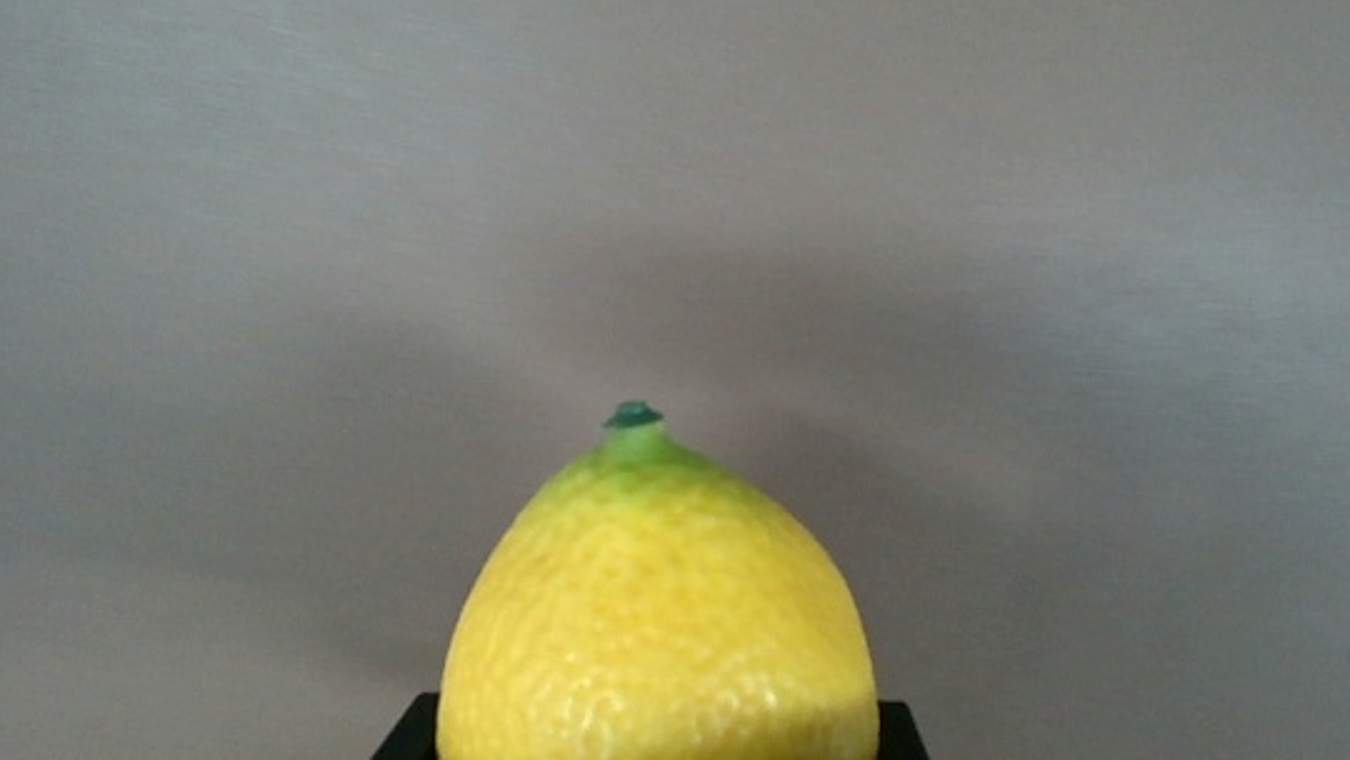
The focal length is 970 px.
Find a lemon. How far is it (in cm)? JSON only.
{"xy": [656, 718], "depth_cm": 11.0}
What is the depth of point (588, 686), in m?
0.112
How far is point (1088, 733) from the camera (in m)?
0.253
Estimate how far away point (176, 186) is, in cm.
21.0
